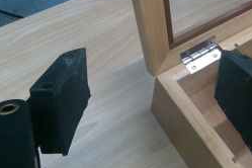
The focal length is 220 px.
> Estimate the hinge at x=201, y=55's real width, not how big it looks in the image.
0.018 m
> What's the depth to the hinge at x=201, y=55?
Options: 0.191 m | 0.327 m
0.191 m
